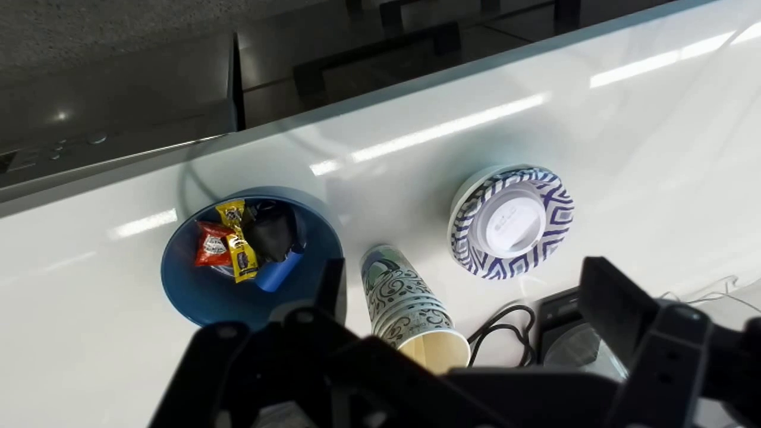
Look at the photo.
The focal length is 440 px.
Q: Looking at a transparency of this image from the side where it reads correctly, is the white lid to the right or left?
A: Right
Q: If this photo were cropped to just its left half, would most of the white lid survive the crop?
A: No
